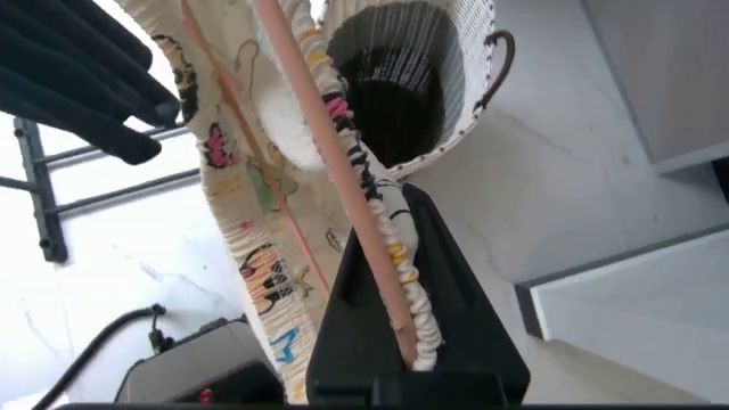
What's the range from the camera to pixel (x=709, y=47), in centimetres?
I'd estimate 95.4 centimetres.
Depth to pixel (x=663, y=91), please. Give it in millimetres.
Maybe 1077 millimetres.
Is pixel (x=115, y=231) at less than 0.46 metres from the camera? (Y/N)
N
